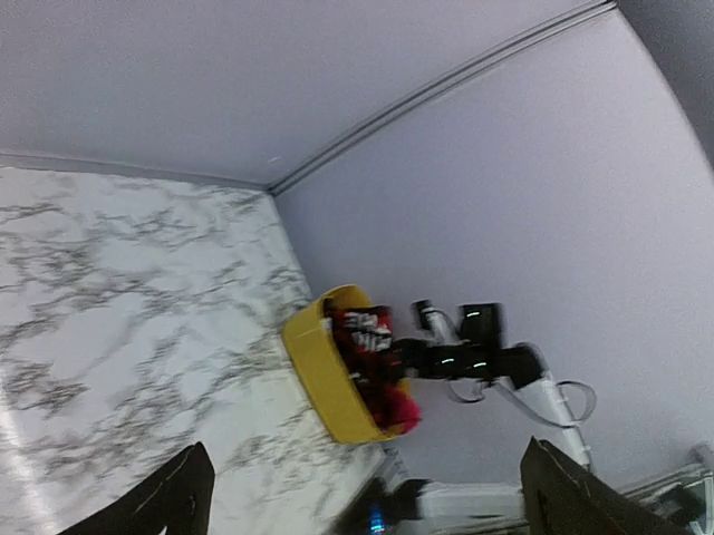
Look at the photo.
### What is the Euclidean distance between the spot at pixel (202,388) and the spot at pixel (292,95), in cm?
50.4 centimetres.

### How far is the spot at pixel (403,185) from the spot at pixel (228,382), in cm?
54.8 centimetres.

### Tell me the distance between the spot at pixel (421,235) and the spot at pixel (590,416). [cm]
55.8 centimetres.

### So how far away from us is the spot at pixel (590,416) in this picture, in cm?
68.3 centimetres.

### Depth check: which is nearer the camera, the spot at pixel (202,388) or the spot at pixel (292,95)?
The spot at pixel (202,388).

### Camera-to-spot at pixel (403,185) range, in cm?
82.2 centimetres.

